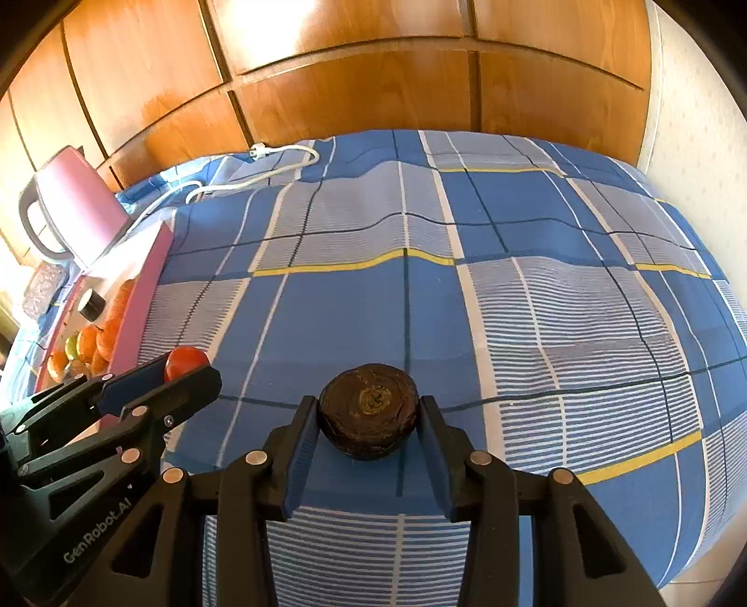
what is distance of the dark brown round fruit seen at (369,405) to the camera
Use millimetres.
109 millimetres.
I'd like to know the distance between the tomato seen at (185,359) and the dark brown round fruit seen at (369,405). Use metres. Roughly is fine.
0.09 metres.
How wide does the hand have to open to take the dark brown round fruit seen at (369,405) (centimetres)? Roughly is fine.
4 centimetres.
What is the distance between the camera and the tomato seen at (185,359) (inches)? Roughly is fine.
5 inches.
